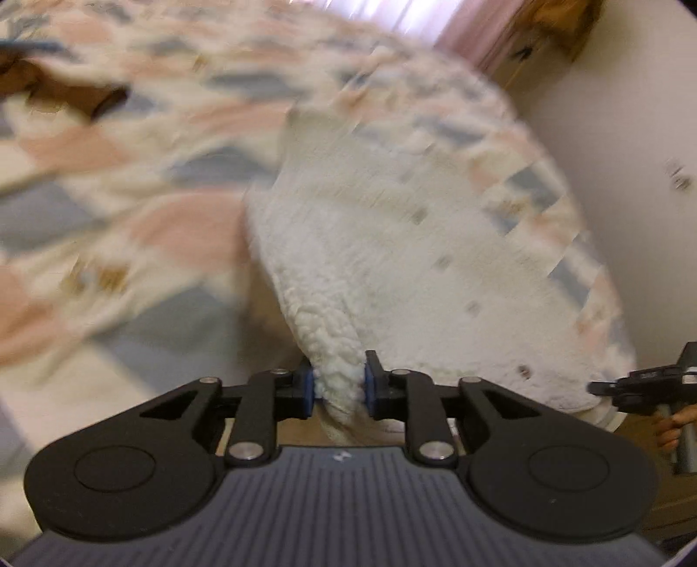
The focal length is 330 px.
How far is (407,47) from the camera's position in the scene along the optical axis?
100.2 centimetres

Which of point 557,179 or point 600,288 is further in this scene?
point 557,179

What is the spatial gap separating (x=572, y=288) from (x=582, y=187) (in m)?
1.379

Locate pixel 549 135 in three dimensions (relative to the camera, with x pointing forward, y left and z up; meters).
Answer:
(1.670, -1.358, 0.953)

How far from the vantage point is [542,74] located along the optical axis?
161.0 centimetres

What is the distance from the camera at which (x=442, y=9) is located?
134.1 cm

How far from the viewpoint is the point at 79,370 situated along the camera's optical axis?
0.703 ft

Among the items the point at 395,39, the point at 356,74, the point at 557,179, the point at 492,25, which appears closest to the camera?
the point at 356,74

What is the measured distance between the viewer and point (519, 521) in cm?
3.7

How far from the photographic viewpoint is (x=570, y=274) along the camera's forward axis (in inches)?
24.68

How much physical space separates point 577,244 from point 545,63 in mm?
1730

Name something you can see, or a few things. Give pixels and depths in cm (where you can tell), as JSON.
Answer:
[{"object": "checked quilt", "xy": [131, 210], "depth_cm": 31.2}, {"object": "white fleece jacket", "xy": [392, 262]}]

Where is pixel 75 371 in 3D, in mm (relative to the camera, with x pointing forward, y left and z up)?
(212, 242, -83)

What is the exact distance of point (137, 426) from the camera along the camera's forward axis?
6.1 centimetres

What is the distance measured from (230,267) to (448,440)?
29.0cm

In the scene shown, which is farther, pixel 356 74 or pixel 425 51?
pixel 425 51

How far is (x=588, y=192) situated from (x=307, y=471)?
2.070m

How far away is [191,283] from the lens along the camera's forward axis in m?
0.295
